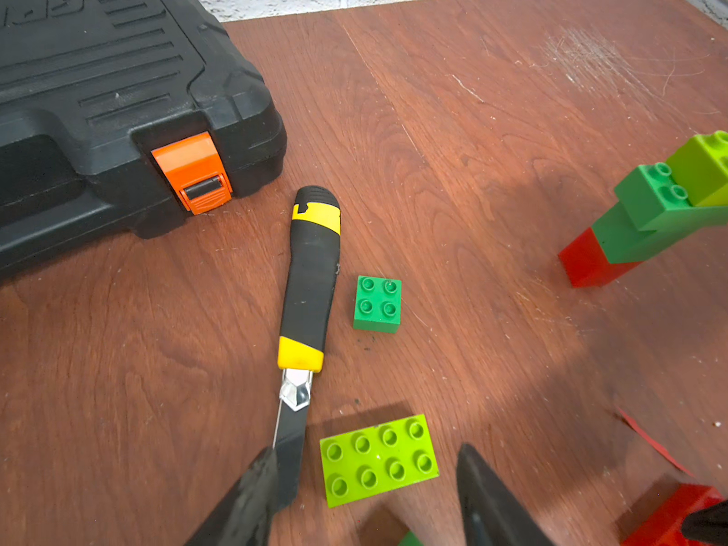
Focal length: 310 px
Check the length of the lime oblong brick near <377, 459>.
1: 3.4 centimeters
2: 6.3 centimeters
2
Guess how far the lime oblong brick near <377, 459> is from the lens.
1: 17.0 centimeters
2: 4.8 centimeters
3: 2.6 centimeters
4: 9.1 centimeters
1
